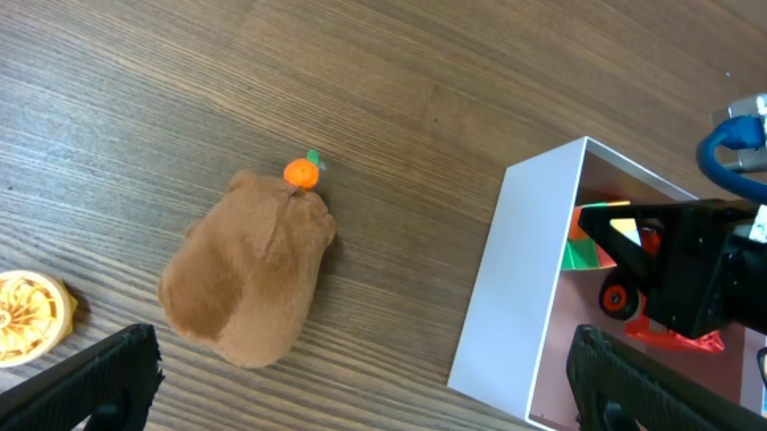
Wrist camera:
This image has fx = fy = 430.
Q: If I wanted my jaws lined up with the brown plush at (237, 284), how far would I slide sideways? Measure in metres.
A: 0.065 left
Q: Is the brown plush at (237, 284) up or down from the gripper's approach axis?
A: down
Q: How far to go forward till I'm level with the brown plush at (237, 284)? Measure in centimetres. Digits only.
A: 10.4
